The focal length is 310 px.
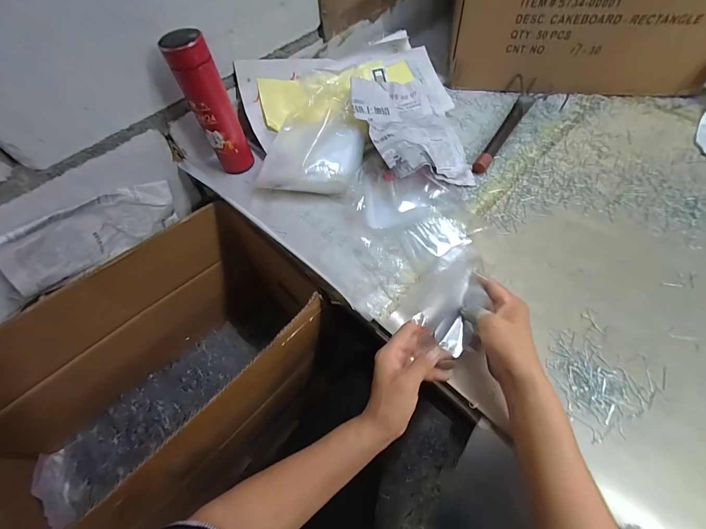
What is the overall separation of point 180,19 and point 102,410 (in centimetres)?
82.6

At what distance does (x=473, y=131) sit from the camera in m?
0.669

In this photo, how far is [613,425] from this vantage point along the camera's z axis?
0.354m

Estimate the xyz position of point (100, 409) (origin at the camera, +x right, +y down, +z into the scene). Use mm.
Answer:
(-578, 333, 706)

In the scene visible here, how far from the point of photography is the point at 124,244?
618 mm

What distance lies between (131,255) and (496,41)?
33.68 inches

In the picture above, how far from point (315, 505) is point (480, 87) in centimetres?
88.5

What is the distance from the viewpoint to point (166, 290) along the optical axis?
652 mm

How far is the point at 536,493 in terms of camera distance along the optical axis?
294 mm

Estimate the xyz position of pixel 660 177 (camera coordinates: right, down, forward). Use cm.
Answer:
(56.8, -16.0, 56.8)

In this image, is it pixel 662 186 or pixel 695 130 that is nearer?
pixel 662 186

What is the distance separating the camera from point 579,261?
1.535 feet

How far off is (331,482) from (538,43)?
880mm

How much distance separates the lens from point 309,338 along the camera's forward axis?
531 mm

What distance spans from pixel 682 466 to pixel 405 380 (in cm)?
31.3

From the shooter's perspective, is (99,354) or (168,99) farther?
(99,354)

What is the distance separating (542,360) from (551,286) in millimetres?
115

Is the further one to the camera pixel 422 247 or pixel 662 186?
pixel 662 186

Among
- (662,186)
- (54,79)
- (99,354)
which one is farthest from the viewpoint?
(99,354)

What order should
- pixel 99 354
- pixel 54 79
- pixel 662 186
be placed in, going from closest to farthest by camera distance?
pixel 54 79
pixel 662 186
pixel 99 354

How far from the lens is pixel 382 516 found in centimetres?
89.1

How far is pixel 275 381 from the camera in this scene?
0.522m

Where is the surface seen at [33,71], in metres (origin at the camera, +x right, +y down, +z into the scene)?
(-0.463, -0.280, 0.446)
